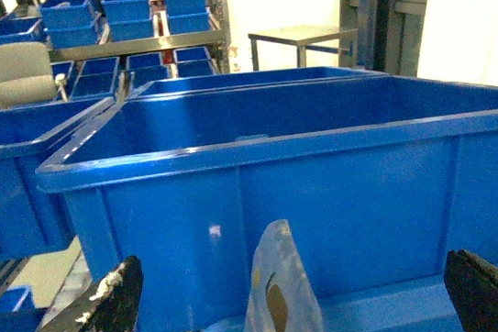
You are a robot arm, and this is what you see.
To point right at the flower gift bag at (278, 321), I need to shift 0.002 m to the left and 0.083 m down.
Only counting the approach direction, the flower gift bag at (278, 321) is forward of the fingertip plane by 0.047 m.
